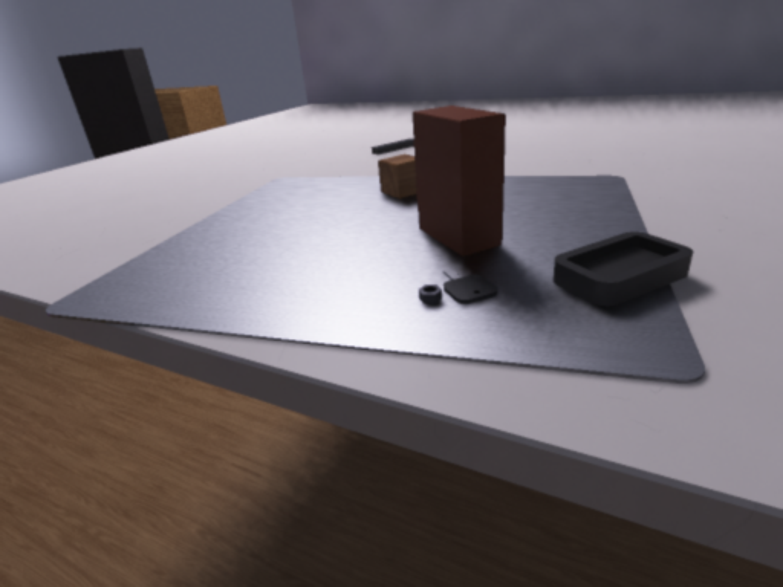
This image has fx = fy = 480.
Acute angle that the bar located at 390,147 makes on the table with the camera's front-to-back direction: 57 deg
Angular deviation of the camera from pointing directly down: 62 deg
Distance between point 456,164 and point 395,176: 15.9 cm
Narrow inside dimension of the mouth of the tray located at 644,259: 3.2 cm
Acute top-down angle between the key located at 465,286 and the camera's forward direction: 19 deg
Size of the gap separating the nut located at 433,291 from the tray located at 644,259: 7.1 cm
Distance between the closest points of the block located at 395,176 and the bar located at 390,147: 18.0 cm
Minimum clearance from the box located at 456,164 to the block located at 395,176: 8.5 cm
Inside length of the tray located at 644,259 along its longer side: 6.3 cm
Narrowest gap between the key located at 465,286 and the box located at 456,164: 2.4 cm
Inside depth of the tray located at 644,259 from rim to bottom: 0.8 cm
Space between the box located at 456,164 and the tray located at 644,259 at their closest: 5.9 cm
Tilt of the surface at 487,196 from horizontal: 90 deg
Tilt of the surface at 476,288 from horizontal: 1 deg
